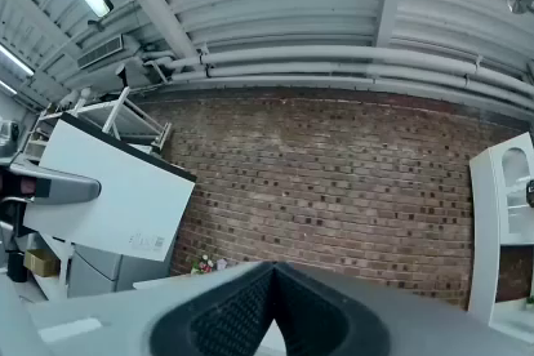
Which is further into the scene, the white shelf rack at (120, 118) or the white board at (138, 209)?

white shelf rack

